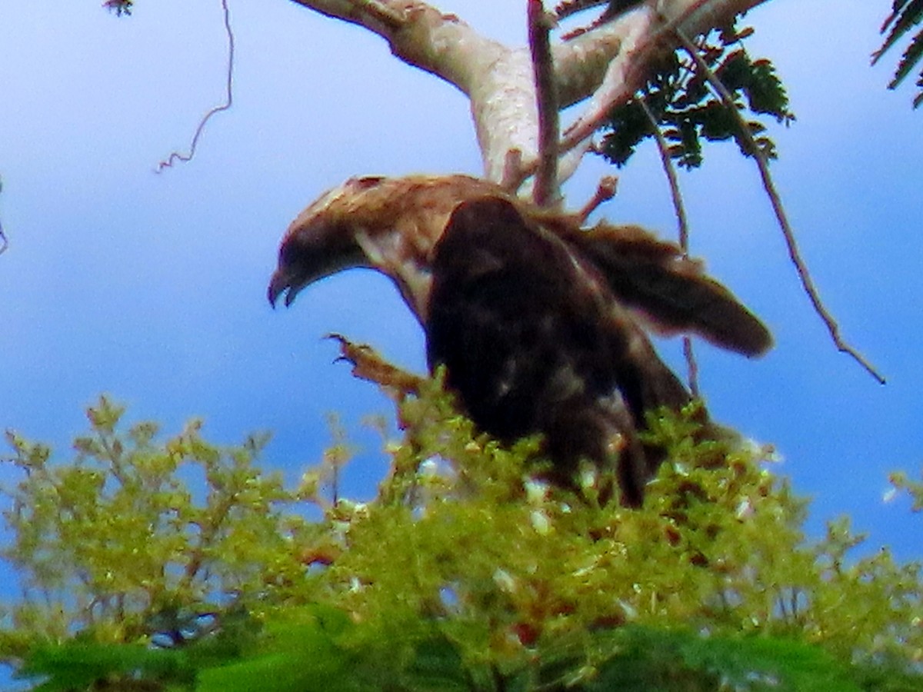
1. Please report the distance between the lens and point (755, 561).
Estimated at 1.20 m.
2. Looking at this photo, what's the depth of the thin twig at (780, 212)?
Around 2.19 m.
3. Does point (484, 575) lie farther from the camera than the perched hawk?
No
4. Under 1 m from the camera, point (587, 318)?
No
5. Depth of point (369, 203) from the viewer?
2.04 m, roughly.
